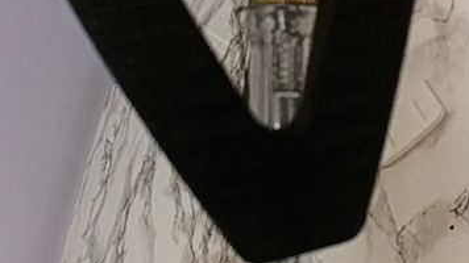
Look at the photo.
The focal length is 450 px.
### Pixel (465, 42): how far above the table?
~0.0 centimeters

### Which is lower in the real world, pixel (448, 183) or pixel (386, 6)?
pixel (448, 183)

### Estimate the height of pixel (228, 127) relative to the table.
~17.5 centimeters

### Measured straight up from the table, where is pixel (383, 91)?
~16.3 centimeters

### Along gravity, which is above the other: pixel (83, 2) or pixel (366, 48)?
pixel (83, 2)

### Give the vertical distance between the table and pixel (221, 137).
~17.5 centimeters

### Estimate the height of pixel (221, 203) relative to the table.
~17.1 centimeters

